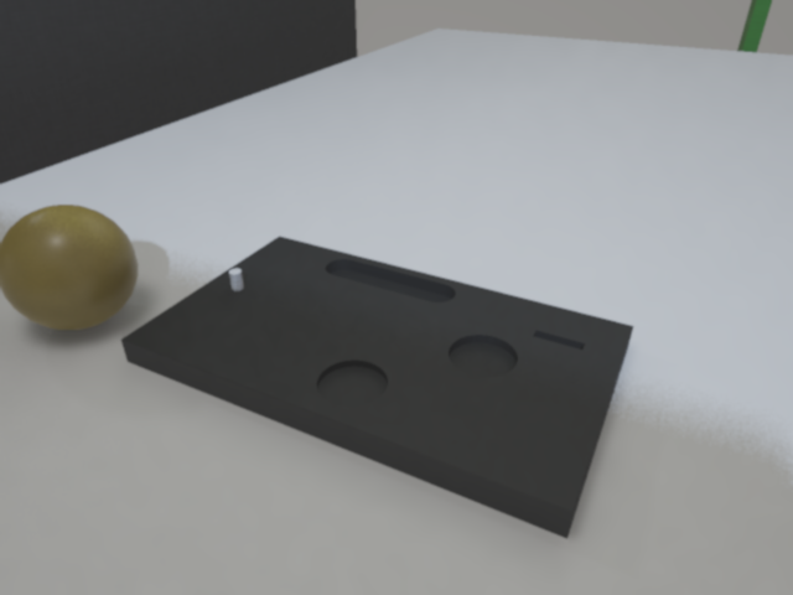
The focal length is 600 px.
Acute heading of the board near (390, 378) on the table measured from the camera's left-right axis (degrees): 27°
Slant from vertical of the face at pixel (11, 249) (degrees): 41°
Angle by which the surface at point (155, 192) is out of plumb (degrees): 90°
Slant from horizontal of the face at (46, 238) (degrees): 36°
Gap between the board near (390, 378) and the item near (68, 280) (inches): 0.7 inches
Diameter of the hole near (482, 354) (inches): 1.1 inches
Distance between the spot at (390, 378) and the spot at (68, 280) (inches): 5.5 inches
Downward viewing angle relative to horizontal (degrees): 32°
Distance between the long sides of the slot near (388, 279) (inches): 0.7 inches
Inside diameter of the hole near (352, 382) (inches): 1.1 inches
